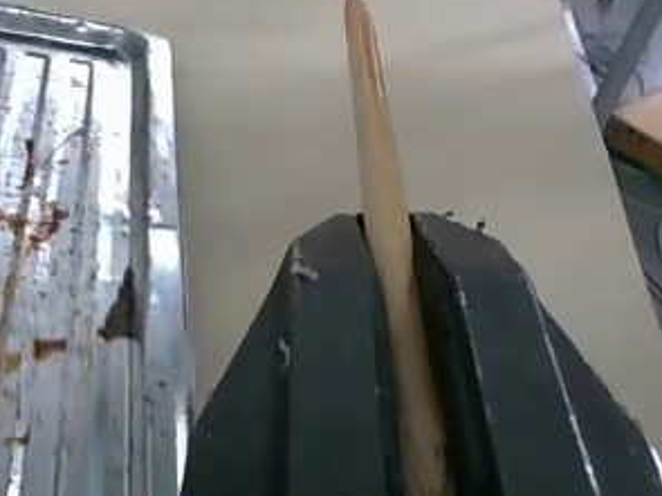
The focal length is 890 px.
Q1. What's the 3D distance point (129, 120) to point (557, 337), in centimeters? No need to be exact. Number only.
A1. 18

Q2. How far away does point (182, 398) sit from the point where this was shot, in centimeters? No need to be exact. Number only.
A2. 17

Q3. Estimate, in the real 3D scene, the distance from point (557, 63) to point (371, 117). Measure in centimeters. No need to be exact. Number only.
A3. 25

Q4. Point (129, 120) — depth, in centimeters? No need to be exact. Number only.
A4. 24

